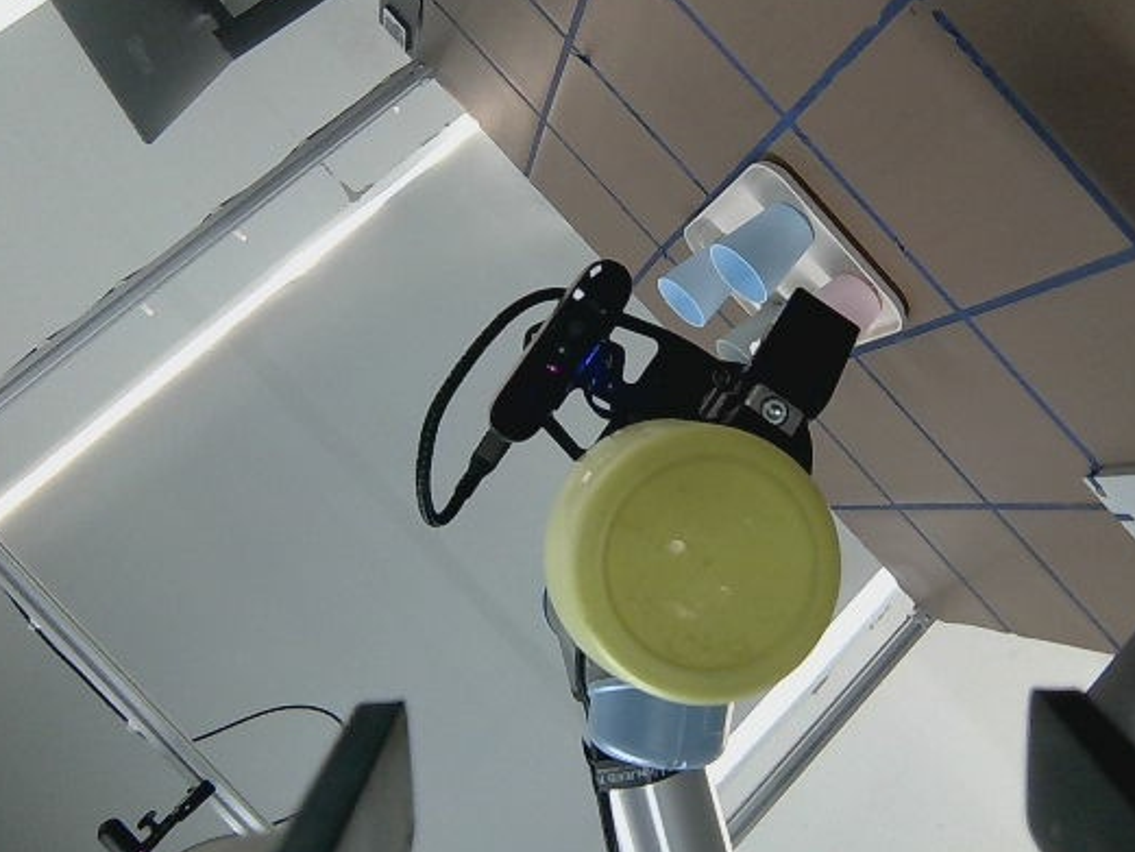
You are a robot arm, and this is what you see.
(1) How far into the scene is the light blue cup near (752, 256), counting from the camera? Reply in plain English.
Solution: It's roughly 98.1 cm from the lens.
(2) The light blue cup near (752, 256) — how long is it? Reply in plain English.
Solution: Around 10.2 cm, longest side.
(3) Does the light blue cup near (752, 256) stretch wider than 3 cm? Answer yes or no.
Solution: Yes
